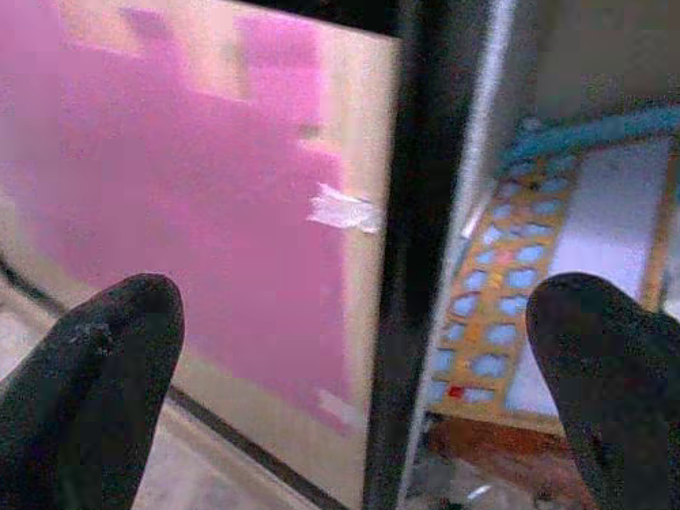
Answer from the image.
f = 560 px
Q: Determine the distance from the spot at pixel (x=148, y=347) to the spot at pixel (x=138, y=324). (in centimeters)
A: 0.7 centimeters.
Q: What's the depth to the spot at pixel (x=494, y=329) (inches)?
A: 21.8 inches.
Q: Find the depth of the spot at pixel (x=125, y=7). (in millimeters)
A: 346 millimeters.
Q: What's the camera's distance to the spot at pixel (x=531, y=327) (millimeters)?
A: 104 millimeters.
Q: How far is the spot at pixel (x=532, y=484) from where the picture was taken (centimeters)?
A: 50.3 centimeters.
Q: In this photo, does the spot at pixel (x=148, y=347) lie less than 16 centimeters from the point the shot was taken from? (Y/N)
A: Y.
